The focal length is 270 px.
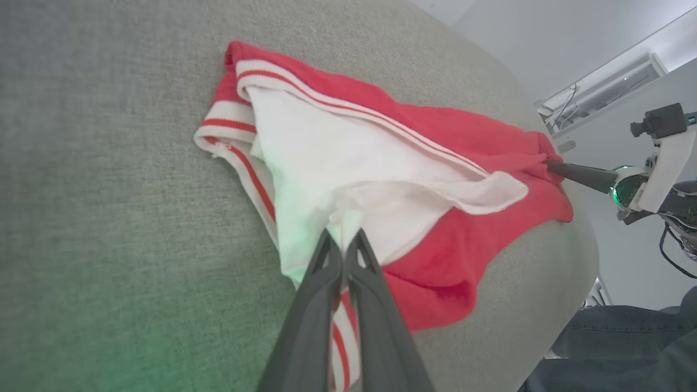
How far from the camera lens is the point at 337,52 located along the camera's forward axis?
217 millimetres

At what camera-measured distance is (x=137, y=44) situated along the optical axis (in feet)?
0.44

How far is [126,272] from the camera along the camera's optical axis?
9.6cm

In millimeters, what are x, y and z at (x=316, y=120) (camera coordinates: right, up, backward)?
(-19, 40, -161)

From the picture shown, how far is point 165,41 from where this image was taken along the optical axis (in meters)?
0.14

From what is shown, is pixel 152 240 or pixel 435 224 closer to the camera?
pixel 152 240

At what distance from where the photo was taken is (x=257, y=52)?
15.4cm

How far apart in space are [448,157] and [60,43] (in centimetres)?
24.3

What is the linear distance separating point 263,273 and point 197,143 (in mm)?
70

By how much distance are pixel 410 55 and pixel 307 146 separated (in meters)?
0.20

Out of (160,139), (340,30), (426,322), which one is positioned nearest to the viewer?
(160,139)

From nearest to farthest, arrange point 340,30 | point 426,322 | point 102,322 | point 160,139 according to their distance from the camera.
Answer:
point 102,322
point 160,139
point 426,322
point 340,30

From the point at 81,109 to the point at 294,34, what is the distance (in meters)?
0.14

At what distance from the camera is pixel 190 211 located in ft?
0.38

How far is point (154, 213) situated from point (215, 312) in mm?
48

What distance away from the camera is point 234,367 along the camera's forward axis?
103 mm

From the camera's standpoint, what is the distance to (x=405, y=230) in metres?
0.17

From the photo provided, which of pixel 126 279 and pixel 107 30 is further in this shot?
pixel 107 30

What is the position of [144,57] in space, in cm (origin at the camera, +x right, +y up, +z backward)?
(-10.5, 6.6, -13.2)

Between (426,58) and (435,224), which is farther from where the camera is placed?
(426,58)

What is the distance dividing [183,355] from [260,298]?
0.109 ft

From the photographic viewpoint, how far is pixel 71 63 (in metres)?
0.11

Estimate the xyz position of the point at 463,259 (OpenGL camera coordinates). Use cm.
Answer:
(8.2, -5.3, -19.0)
